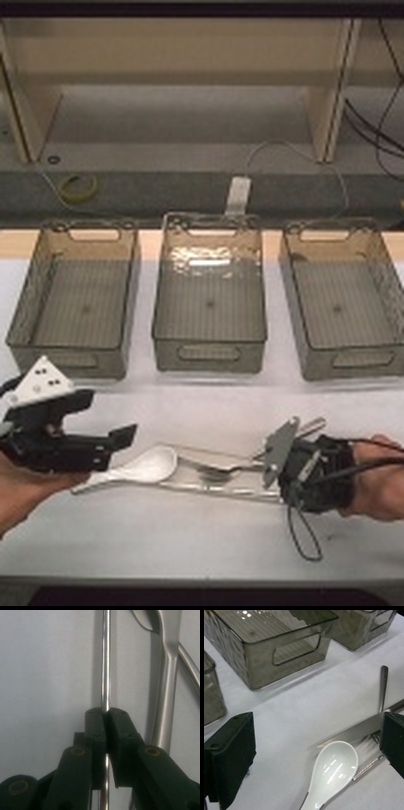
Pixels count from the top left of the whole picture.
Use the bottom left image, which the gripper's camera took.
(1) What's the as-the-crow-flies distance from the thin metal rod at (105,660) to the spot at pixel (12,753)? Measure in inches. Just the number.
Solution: 3.2
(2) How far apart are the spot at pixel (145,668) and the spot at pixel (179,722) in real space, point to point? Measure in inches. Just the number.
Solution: 1.7
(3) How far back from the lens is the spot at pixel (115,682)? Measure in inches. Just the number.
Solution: 4.6
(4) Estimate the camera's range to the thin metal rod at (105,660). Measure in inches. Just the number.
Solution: 4.5
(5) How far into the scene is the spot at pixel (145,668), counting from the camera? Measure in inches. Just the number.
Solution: 4.7
